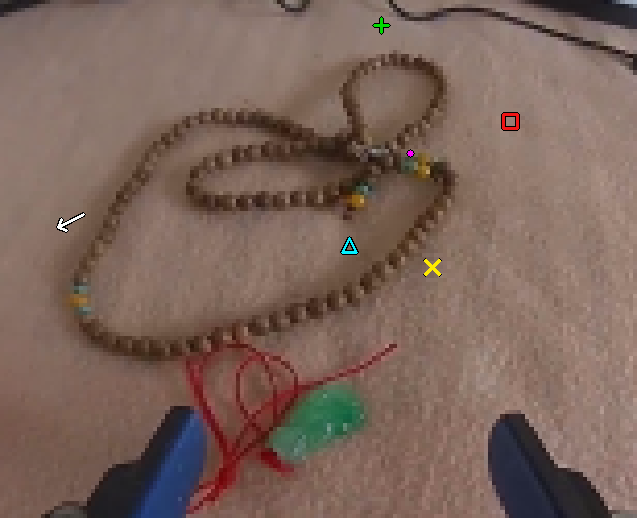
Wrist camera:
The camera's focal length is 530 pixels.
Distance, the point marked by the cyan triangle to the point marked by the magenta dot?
Approximately 0.054 m.

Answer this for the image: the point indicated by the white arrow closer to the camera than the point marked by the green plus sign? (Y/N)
Y.

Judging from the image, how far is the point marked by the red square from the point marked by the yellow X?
Approximately 0.093 m.

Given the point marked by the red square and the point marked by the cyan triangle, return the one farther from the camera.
My answer is the point marked by the red square.

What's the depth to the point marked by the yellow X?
Depth: 0.179 m.

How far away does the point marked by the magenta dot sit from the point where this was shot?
About 0.212 m from the camera.

